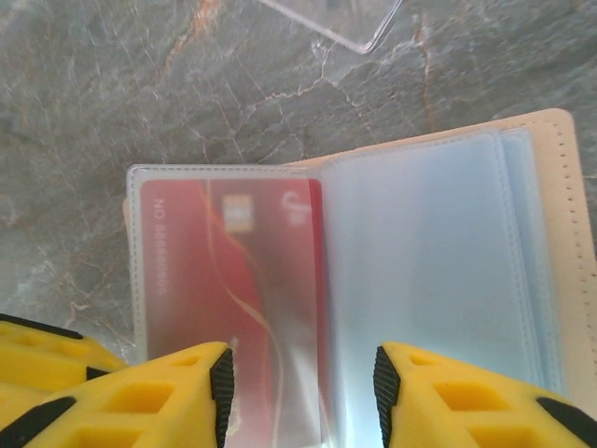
Measure how far the table at (140, 75) and the point at (27, 197) are from each other. [cm]
approximately 9.9 cm
what is distance of the table at (140, 75) to the camera
[cm]
approximately 15.8 cm
i need the depth for the point at (27, 197)
[cm]
approximately 19.4 cm
Quick sanity check: the red card at (215, 280) more than 5 cm out from the camera? Answer yes or no.
yes
